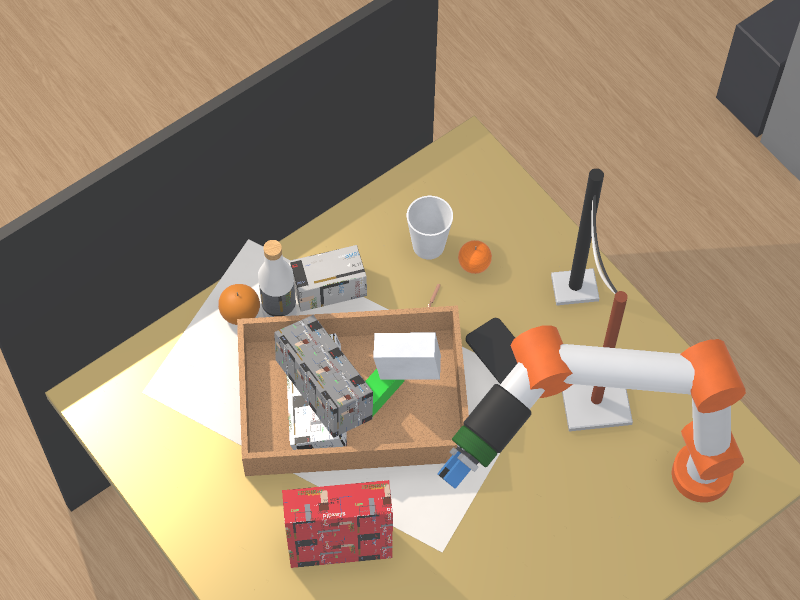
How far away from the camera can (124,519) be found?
12.817 ft

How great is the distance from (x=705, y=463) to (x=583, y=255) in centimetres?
42.4

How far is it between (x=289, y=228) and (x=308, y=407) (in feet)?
1.96

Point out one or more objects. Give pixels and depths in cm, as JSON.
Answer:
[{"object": "bottle", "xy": [276, 283], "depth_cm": 307.7}, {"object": "box", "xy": [338, 523], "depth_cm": 284.6}]

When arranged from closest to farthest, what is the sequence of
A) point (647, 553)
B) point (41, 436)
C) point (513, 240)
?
point (647, 553), point (513, 240), point (41, 436)

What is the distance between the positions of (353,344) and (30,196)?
4.532 feet

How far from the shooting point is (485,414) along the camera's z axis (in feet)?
8.89

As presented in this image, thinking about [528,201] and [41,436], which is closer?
[528,201]

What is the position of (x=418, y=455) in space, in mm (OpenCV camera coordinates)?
(31, 260, 3052)

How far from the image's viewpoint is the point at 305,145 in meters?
3.38

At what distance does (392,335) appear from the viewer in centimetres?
302.9

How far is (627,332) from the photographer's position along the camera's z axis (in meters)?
3.21

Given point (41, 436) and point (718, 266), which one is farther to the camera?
point (718, 266)

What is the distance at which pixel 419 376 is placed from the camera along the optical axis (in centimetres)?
308.6

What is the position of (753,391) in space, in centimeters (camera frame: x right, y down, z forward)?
(78.5, 20.3, 405.7)

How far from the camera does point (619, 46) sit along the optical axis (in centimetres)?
449.3

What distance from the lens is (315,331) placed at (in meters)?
3.09

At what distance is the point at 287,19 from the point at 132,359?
157.6cm
